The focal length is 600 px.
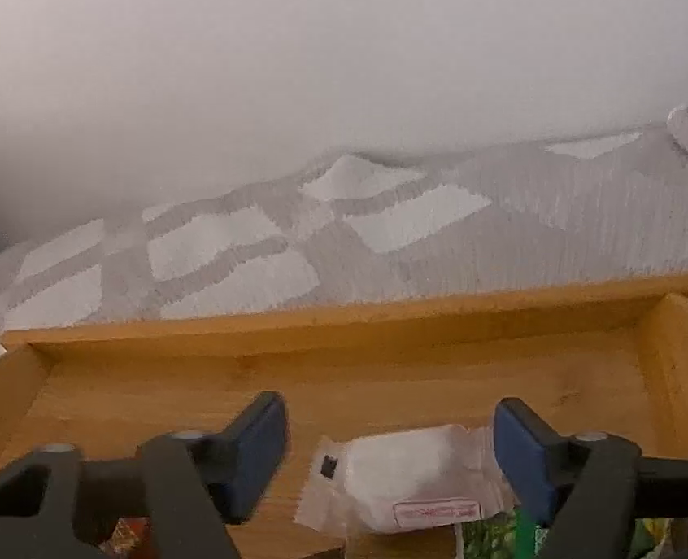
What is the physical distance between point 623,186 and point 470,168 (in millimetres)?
116

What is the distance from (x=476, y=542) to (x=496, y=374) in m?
0.081

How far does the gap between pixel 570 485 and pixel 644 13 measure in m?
0.408

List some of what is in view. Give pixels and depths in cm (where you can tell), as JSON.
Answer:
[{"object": "green packet", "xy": [500, 543], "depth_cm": 15.1}, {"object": "wooden tray", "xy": [366, 360], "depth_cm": 25.2}, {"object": "white clear-wrapped snack", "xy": [407, 478]}]

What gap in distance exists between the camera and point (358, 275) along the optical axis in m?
0.332

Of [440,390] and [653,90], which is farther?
[653,90]

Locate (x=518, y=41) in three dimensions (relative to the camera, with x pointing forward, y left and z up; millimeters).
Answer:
(412, -128, 177)

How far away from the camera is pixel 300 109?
0.480 metres

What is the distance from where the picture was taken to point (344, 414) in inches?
9.20

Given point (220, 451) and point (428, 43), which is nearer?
point (220, 451)

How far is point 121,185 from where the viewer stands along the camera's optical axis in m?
0.553

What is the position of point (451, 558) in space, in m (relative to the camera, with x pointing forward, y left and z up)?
(0.168, -0.031, -0.085)

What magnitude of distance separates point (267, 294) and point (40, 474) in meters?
0.261

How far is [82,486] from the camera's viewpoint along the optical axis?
3.16 inches

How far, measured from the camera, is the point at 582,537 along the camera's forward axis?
64 millimetres

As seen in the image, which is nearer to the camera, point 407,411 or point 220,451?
point 220,451

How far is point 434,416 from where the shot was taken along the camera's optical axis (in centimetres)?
22.0

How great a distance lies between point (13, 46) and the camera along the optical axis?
47.8 centimetres
